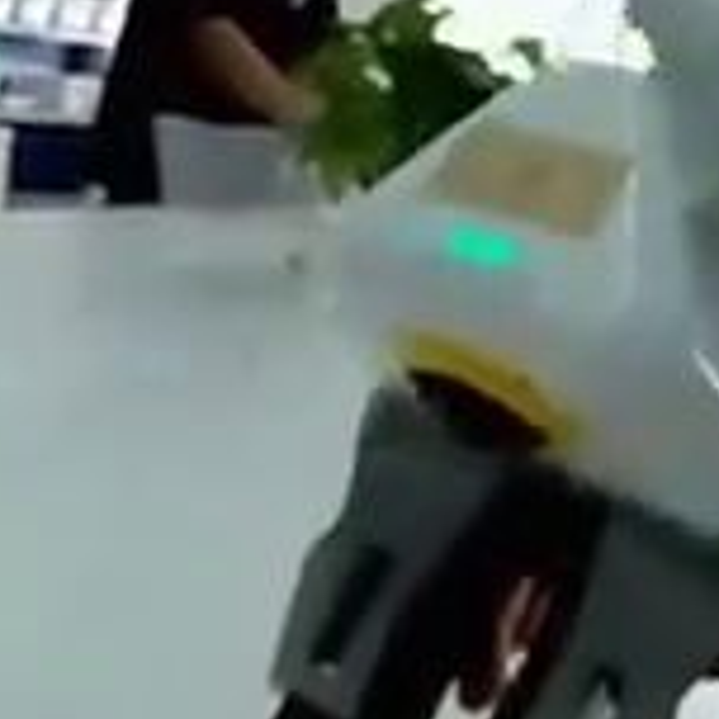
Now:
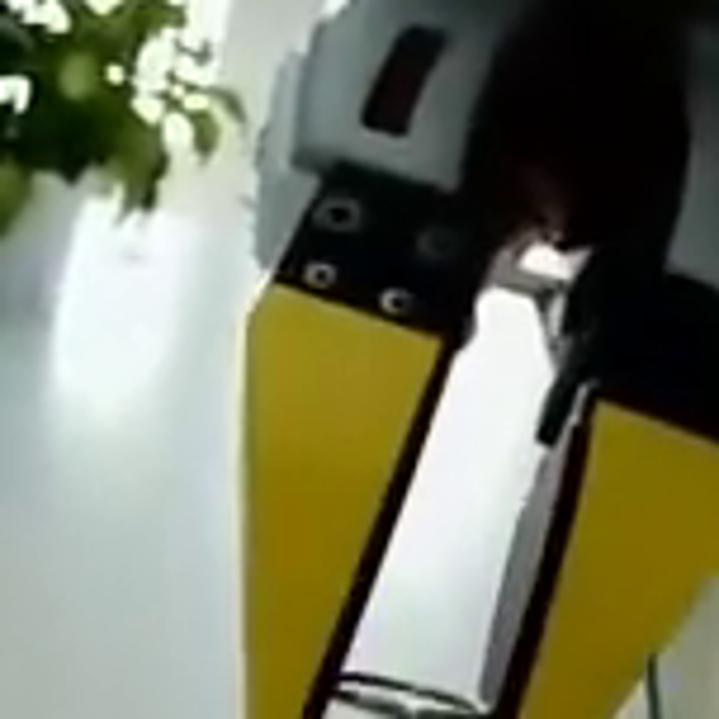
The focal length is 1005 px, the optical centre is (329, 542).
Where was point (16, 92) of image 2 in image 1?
hidden
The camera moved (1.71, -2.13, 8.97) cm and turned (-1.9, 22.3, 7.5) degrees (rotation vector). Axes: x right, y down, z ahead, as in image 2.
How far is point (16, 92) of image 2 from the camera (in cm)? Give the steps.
Same point in image 1: hidden, so can't triangulate
Depth ≈ 75.2 cm
